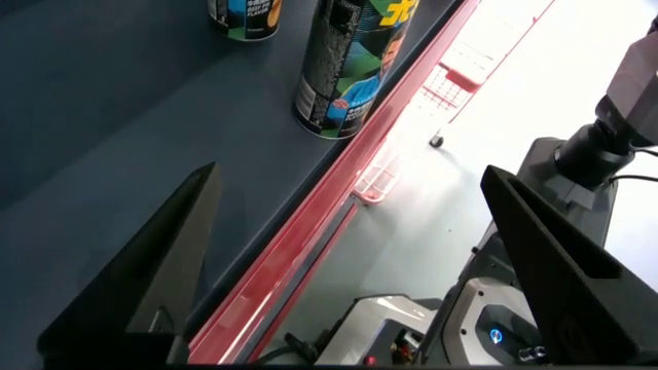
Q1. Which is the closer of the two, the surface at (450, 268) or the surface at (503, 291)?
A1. the surface at (503, 291)

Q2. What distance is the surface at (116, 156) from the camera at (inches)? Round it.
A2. 10 in

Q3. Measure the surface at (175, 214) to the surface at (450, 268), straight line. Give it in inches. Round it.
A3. 53 in

